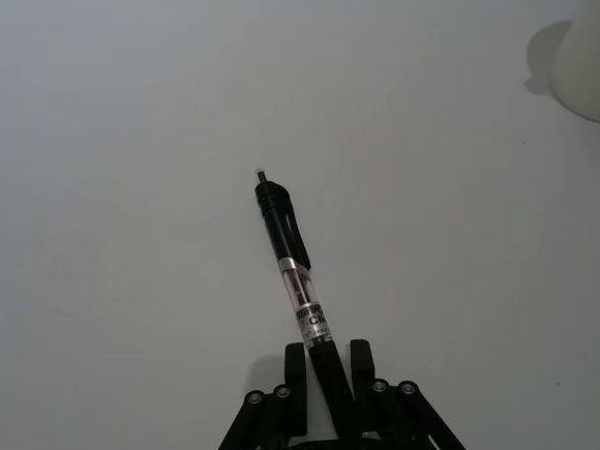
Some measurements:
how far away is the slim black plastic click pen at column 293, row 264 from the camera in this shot The slim black plastic click pen at column 293, row 264 appears at a camera distance of 19.9 cm.
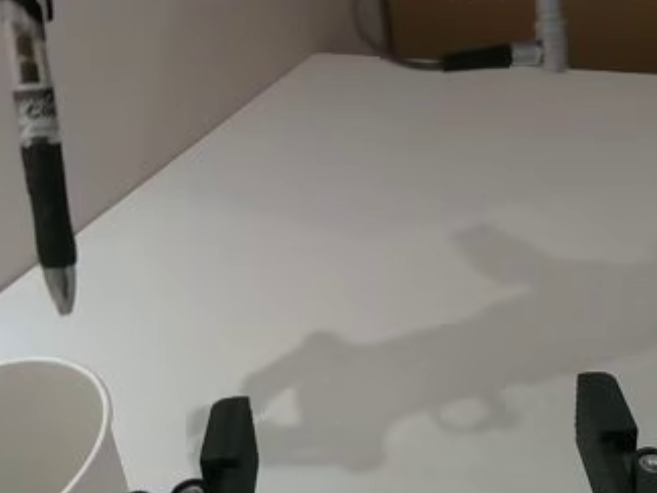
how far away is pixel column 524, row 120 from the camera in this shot Pixel column 524, row 120 appears at a camera distance of 65.8 cm.
